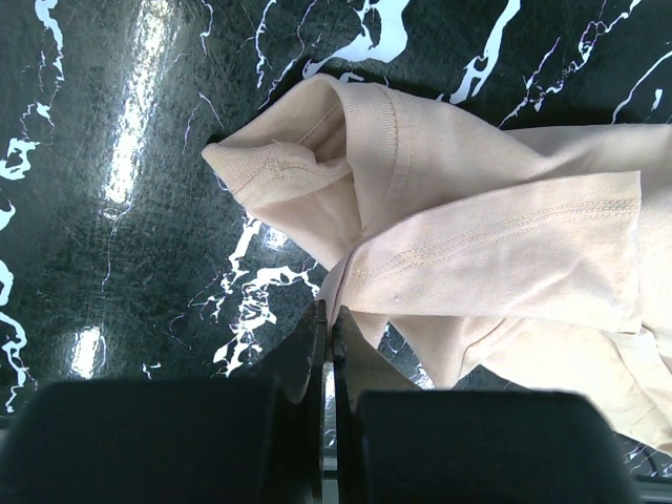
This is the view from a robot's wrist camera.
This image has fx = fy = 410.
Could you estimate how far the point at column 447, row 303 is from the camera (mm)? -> approximately 186 mm
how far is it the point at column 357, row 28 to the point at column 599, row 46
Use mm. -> approximately 125 mm
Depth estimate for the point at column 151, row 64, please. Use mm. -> approximately 167 mm
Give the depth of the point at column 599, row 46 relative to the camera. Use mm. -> approximately 202 mm
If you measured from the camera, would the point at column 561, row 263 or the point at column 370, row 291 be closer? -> the point at column 370, row 291
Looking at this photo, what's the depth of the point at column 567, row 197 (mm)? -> approximately 184 mm
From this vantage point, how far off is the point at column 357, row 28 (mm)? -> approximately 176 mm
